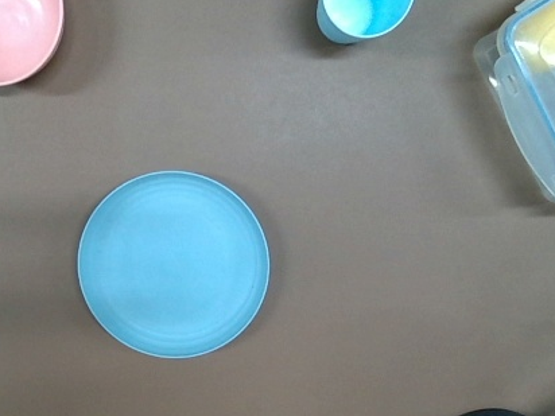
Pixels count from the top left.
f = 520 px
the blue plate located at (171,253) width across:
20.2cm
